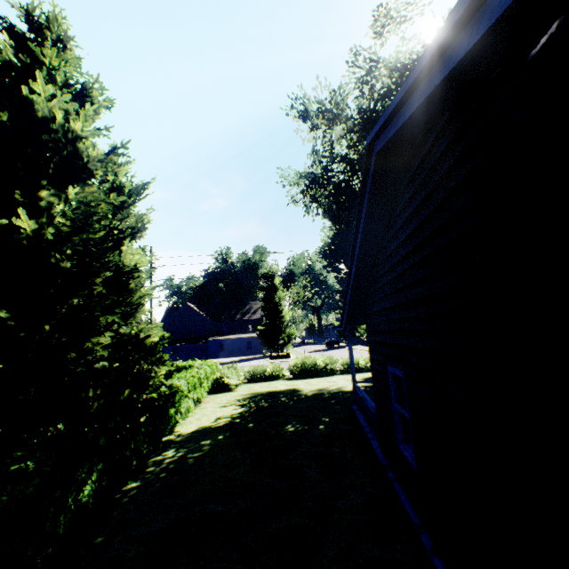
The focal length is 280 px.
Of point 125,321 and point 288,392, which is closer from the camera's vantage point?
point 125,321

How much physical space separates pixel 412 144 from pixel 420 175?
1.47ft

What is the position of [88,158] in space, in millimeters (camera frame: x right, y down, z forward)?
(-5696, -3655, 8266)

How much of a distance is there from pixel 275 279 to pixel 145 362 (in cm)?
3989

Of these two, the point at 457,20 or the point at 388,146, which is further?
the point at 388,146

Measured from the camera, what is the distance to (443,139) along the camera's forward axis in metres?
2.93

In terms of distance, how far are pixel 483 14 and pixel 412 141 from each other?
231 cm

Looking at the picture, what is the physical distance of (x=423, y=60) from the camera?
192 cm

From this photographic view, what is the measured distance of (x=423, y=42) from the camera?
1730cm

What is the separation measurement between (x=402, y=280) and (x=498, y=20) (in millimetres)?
3573

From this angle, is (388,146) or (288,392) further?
(288,392)

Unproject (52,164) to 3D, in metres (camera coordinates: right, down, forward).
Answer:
(-6.77, -3.52, 8.32)

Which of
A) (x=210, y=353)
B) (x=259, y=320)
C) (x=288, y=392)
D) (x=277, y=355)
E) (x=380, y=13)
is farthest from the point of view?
(x=259, y=320)

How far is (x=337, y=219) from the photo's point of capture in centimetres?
2152

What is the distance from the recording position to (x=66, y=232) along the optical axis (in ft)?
24.7

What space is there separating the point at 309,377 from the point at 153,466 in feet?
49.4

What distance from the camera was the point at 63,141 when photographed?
760 cm

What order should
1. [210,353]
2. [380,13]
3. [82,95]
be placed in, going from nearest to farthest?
[82,95] → [380,13] → [210,353]

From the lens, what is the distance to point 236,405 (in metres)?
14.7

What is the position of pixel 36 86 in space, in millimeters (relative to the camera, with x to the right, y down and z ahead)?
(-5977, -4775, 6867)

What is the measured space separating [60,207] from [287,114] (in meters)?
19.1

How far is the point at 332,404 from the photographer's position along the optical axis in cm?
1363

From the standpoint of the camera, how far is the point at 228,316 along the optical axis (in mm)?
60062
